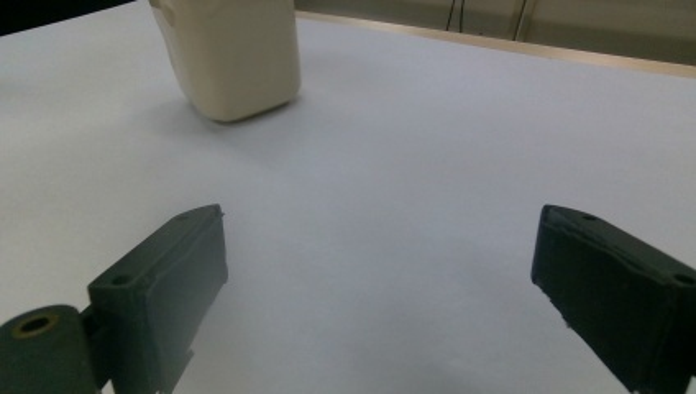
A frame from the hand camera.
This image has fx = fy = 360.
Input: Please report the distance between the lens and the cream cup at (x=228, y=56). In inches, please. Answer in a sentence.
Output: Its depth is about 8.9 in.
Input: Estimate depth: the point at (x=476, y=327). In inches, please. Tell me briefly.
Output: 5.5 in.
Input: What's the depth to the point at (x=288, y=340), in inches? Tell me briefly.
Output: Approximately 5.4 in.
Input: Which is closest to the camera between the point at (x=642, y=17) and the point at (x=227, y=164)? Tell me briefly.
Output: Closer: the point at (x=227, y=164)
